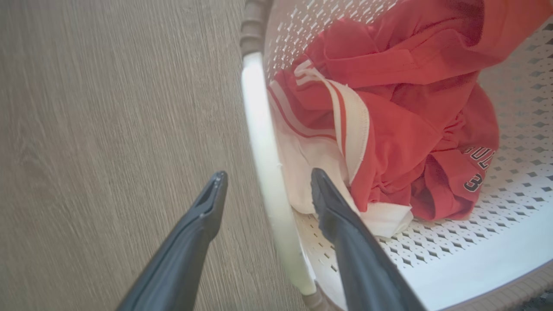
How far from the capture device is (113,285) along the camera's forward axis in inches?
9.62

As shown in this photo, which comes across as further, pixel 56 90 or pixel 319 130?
pixel 56 90

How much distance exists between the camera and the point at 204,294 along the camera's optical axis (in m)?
0.257

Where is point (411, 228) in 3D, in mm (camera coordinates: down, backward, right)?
(78, -202, 133)

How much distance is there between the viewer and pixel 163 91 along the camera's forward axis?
23.4cm

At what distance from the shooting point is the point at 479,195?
0.217m

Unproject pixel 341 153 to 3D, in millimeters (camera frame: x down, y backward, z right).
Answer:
(4, -177, 56)

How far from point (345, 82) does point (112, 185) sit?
0.269m

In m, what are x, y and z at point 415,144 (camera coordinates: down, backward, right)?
(-0.003, -0.187, 0.126)

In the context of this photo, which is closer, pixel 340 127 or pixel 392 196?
pixel 340 127

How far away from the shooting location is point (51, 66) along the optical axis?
21.8cm

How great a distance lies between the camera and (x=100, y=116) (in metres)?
0.228

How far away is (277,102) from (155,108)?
0.142 meters

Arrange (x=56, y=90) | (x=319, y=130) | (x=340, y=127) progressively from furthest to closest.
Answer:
(x=56, y=90)
(x=319, y=130)
(x=340, y=127)

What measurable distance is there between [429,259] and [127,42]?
0.356 meters

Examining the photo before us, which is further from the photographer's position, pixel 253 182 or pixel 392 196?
pixel 253 182

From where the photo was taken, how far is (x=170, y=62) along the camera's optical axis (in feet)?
0.762

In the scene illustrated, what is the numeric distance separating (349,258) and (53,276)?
35.5cm

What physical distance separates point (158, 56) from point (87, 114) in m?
0.102

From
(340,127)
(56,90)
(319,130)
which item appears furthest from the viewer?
(56,90)

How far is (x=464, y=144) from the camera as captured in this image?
0.238 meters

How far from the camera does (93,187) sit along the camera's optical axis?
9.19 inches

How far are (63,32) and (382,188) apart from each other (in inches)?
14.74
